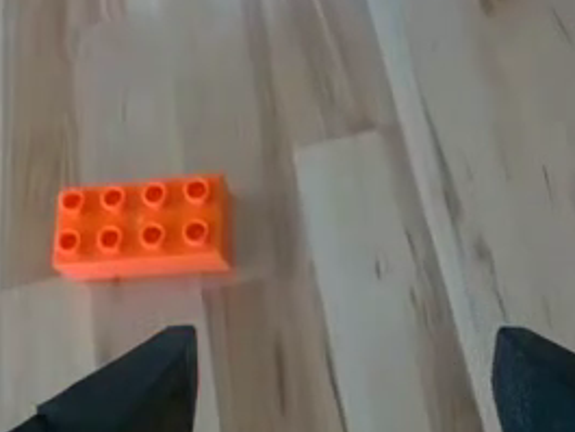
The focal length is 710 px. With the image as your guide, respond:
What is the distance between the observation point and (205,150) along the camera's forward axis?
288mm

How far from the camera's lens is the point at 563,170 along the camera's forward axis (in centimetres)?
25.8

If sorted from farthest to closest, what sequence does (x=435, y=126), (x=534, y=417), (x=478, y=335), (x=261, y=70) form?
(x=261, y=70) > (x=435, y=126) > (x=478, y=335) > (x=534, y=417)

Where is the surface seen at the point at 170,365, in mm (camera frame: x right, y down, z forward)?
(-15, 19, 87)

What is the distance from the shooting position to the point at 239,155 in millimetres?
284

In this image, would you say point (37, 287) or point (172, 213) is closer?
point (172, 213)

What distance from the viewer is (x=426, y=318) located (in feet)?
0.810

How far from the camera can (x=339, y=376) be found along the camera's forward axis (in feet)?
0.804

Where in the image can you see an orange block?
[142,224]

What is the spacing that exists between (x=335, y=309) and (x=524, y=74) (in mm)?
118

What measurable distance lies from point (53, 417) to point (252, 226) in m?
0.200

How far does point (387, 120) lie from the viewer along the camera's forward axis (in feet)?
0.913

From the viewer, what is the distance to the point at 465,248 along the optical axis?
254mm

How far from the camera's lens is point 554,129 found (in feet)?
0.867

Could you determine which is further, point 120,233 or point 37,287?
point 37,287

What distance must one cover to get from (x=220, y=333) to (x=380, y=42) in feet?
0.444

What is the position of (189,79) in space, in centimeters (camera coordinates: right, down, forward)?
(-4.2, -5.8, 30.3)

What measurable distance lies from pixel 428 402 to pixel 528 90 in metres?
0.126
